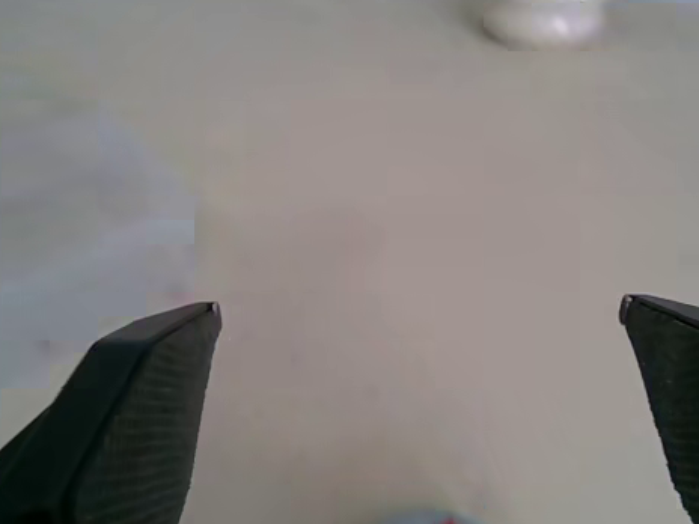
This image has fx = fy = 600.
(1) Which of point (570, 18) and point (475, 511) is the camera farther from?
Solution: point (570, 18)
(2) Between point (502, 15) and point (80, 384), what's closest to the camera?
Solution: point (80, 384)
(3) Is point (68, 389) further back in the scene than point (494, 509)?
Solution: no
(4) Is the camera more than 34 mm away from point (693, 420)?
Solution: yes
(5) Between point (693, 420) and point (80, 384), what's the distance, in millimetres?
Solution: approx. 79 mm
